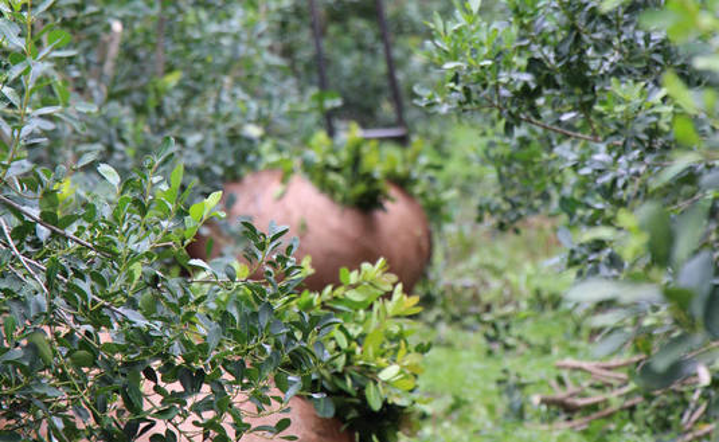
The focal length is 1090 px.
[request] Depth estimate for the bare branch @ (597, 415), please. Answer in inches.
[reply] 178.3in
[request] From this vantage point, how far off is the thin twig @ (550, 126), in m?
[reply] 3.521m
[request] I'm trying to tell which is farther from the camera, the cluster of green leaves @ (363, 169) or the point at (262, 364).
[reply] the cluster of green leaves @ (363, 169)
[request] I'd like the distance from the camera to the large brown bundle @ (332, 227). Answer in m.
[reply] 4.776m
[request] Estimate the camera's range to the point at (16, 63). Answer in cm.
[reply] 298.8cm
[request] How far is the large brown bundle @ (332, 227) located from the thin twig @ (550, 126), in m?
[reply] 1.491m
